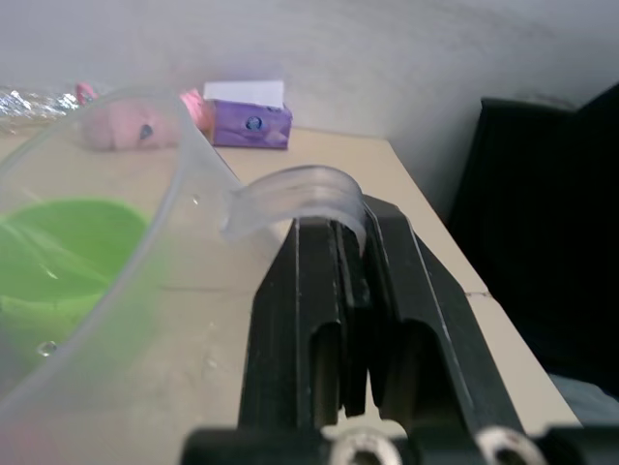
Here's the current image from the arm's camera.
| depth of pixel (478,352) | 6cm |
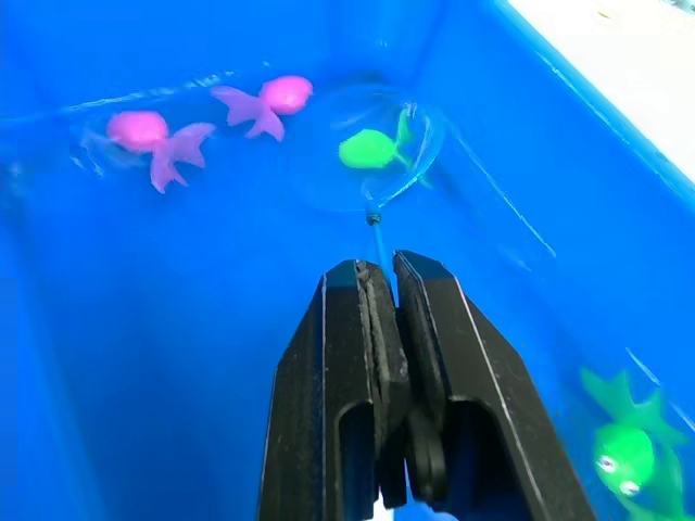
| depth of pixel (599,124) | 14cm |
